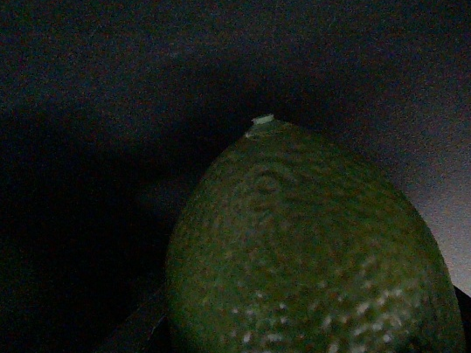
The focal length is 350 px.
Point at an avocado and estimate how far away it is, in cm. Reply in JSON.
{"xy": [315, 276], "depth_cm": 6.0}
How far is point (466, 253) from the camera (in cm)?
11.4
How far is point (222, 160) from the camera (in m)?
0.075
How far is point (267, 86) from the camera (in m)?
0.105
